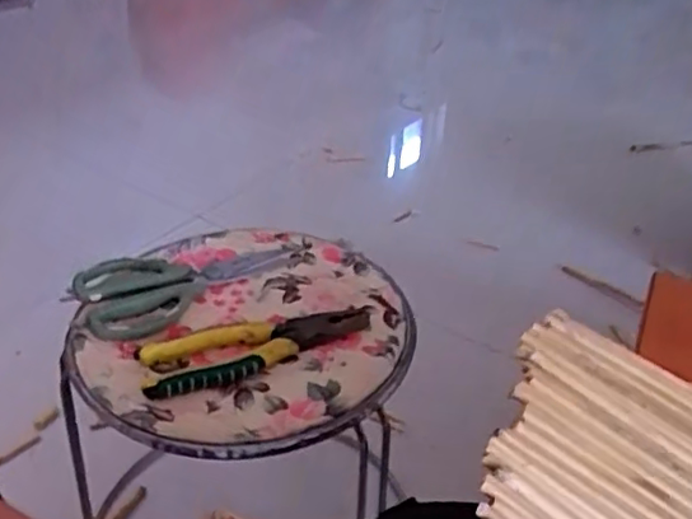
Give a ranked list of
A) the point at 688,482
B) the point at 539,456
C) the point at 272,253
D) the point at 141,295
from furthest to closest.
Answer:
1. the point at 272,253
2. the point at 141,295
3. the point at 688,482
4. the point at 539,456

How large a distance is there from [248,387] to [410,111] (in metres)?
1.877

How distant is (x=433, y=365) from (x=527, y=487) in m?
0.766

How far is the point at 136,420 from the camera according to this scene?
0.548 metres

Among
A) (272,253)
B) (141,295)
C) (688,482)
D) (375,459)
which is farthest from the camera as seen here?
(375,459)

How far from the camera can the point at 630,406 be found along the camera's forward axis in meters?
0.447

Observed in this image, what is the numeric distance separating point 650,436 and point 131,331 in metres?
0.408

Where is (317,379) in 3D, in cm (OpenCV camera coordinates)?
(-2.3, 9.6, 59.3)

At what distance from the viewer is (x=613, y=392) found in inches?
17.76

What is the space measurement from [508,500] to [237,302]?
392 mm

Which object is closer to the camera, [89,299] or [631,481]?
[631,481]

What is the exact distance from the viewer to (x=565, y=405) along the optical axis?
415 mm

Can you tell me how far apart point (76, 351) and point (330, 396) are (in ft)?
0.706

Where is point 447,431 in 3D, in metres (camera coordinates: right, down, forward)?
(0.132, 0.226, 0.969)

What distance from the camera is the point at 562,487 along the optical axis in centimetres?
35.9

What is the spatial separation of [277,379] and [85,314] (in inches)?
7.35

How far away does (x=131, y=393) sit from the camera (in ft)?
1.861

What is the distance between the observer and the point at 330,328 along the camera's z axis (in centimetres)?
63.3

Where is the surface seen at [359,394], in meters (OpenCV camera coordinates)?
(0.010, 0.106, 0.580)

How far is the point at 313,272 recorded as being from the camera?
71.6cm

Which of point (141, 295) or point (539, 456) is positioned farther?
point (141, 295)

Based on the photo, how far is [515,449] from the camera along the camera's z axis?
0.363 metres
